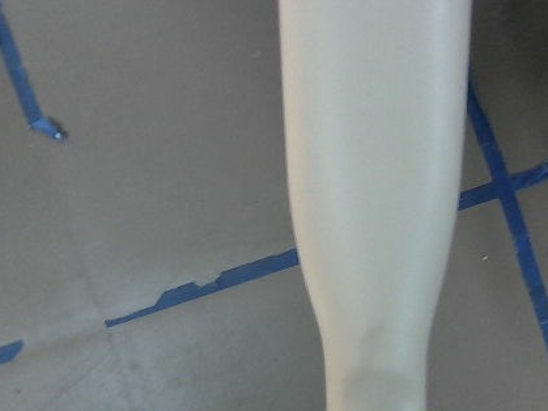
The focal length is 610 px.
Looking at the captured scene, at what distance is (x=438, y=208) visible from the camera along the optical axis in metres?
0.131

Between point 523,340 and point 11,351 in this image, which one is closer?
point 523,340

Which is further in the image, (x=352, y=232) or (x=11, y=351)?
(x=11, y=351)

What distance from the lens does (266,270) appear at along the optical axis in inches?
14.08

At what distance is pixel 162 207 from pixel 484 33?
0.210 metres

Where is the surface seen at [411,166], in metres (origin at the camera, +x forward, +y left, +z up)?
(0.127, -0.029, 0.008)

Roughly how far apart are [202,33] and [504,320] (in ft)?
0.793

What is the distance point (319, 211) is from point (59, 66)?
0.280 meters

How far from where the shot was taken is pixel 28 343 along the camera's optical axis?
1.223 ft

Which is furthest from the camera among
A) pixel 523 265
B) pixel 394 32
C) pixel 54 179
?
pixel 54 179

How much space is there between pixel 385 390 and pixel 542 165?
255 mm

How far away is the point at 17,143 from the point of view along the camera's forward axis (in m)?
0.369

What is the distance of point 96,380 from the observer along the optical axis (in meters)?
0.370

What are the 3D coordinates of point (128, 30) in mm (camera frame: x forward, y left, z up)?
(361, 82, 99)

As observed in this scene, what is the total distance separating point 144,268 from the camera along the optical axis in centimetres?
36.5

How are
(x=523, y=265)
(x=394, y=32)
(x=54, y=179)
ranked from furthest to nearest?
1. (x=54, y=179)
2. (x=523, y=265)
3. (x=394, y=32)

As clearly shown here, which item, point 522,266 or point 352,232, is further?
point 522,266

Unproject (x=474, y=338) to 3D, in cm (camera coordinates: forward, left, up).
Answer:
(34.7, -11.8, -7.8)

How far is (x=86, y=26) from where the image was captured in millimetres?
363

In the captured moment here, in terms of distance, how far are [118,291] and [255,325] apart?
8.4 centimetres

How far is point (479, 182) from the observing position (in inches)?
13.54

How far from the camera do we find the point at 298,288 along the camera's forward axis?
356mm

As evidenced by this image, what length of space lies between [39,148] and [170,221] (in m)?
0.086
